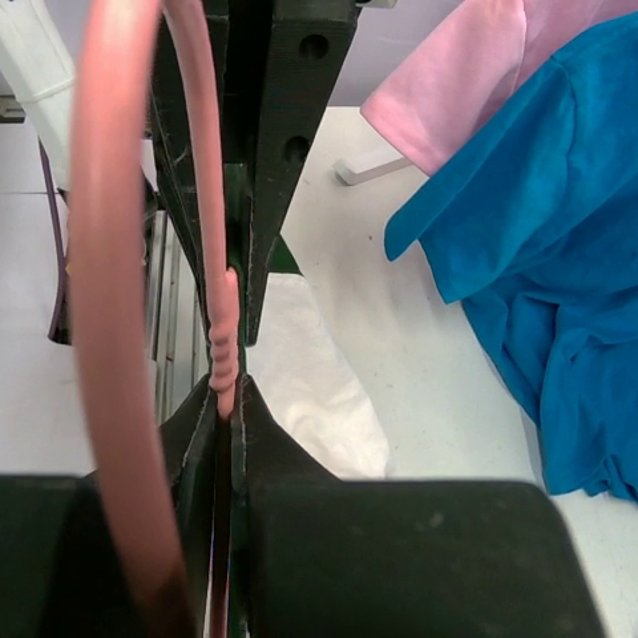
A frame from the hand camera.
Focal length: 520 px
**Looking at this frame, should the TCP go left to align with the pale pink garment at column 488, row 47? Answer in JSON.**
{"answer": false}

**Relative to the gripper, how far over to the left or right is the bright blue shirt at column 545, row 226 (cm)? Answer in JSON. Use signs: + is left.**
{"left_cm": -25.5}

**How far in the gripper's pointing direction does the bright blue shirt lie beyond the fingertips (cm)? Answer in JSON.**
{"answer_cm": 26.5}

